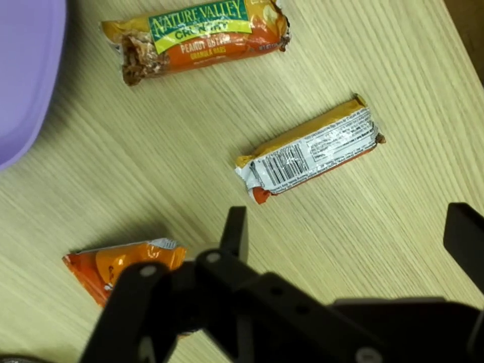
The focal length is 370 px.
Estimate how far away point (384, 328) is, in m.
0.09
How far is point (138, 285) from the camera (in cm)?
9.9
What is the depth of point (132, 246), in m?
0.29
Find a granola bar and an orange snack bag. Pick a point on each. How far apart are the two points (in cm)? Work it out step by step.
Granola bar: pixel (311, 149), depth ≈ 29.2 cm
Orange snack bag: pixel (113, 262), depth ≈ 28.1 cm
Offset in the image plane ≈ 17.5 cm
Depth offset = 29.2 − 28.1 = 1.1 cm
Distance = √(offset in the image plane² + depth offset²) = √(17.5² + 1.1²) = 17.5 cm
